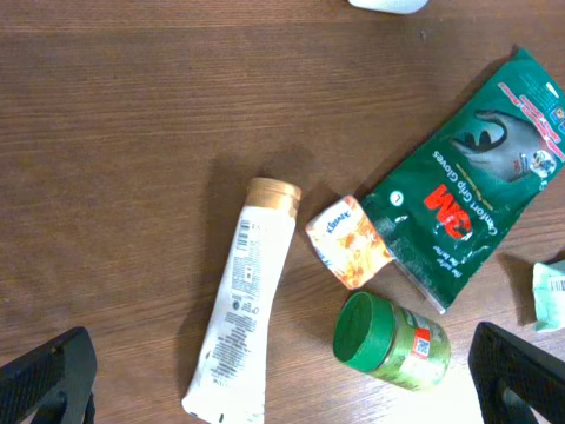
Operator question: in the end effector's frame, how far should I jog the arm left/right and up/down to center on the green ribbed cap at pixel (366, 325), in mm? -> 69 mm right / 151 mm down
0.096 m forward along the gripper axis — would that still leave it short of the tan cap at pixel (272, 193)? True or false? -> true
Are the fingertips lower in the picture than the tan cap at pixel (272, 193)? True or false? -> true
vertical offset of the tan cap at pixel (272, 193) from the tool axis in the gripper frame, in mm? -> 55 mm down
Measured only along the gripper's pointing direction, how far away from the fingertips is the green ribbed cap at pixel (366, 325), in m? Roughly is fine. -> approximately 0.17 m
